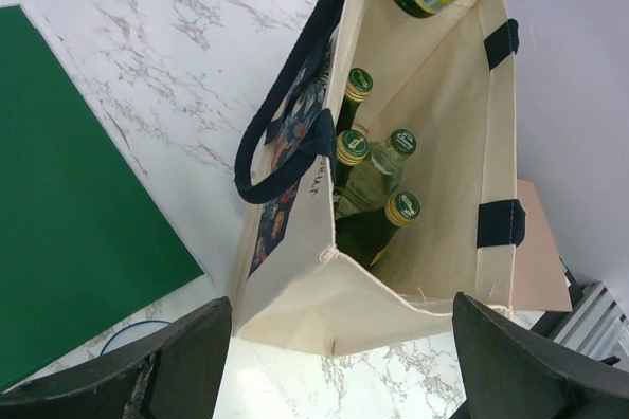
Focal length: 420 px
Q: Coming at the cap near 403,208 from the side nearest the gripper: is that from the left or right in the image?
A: Left
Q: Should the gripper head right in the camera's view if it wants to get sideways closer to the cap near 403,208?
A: Yes
